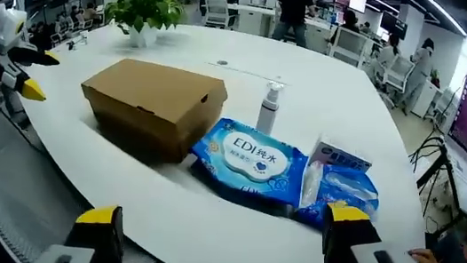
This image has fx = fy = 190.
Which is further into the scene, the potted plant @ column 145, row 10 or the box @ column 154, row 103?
The potted plant.
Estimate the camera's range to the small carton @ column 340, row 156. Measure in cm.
27.7 cm.
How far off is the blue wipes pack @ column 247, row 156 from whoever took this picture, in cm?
28.9 cm.
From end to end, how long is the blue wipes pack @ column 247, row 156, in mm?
175 mm.
